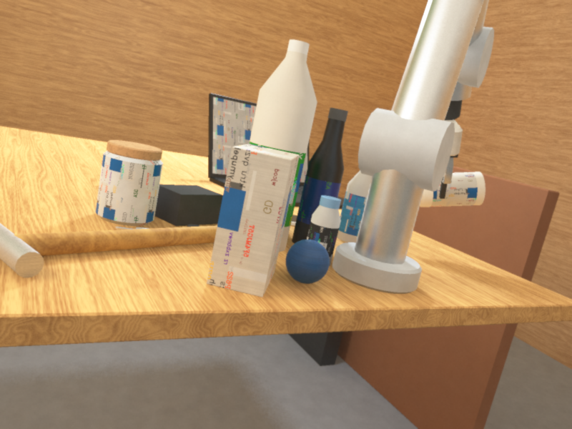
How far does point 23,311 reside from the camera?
0.411 metres

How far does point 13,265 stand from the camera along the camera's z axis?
46.8cm

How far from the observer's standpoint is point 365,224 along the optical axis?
0.694m

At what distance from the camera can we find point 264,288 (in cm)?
55.1

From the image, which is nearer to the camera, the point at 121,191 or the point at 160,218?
the point at 121,191

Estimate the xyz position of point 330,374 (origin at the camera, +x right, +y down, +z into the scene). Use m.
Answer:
(0.215, 0.770, 2.360)

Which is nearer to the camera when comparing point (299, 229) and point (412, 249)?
point (299, 229)

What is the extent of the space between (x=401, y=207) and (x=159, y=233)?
325mm

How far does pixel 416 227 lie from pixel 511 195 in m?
0.475

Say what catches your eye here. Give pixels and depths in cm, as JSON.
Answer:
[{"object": "bottle", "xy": [322, 173], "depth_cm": 78.7}, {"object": "box", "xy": [252, 218], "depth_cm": 53.9}, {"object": "ball", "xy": [307, 261], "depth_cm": 60.3}]

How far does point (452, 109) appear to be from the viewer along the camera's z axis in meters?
0.870

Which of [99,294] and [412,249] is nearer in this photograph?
[99,294]

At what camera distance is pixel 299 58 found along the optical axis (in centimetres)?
71.0

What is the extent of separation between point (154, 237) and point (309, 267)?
8.02 inches

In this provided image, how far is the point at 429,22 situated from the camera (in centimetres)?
67.8

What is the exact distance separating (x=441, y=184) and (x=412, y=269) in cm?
31.1

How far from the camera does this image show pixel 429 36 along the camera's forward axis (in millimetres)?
669

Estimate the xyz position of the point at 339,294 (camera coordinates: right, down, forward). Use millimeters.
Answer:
(68, 101, 621)
